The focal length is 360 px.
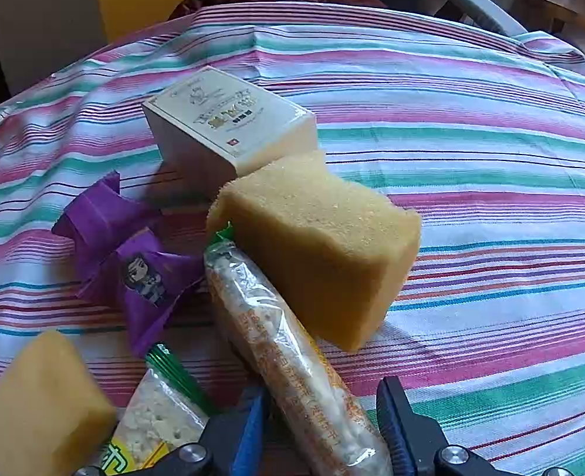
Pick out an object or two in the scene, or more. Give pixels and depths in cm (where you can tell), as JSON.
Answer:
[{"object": "striped cloth", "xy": [558, 232], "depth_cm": 18.2}, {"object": "clear-wrapped cracker roll", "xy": [288, 367]}]

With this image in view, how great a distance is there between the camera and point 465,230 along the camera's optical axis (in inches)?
7.31

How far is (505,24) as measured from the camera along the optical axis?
0.416 m

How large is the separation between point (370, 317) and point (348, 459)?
0.186ft

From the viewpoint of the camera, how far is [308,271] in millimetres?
122

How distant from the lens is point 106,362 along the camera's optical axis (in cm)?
15.3

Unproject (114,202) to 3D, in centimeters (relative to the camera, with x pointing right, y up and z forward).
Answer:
(-9.6, 2.2, 17.8)

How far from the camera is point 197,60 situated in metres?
0.307

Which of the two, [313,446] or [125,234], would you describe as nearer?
[313,446]

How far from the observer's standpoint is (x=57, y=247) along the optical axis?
19.5 cm

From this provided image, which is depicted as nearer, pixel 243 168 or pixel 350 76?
pixel 243 168

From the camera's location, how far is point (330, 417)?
8.6cm

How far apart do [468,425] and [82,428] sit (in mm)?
160

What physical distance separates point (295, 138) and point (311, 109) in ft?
0.314

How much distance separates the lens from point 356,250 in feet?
0.370

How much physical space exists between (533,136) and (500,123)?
0.030 metres

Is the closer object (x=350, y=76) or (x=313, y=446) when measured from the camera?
(x=313, y=446)

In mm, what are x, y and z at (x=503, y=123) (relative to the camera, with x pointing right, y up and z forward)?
(165, 98, 243)
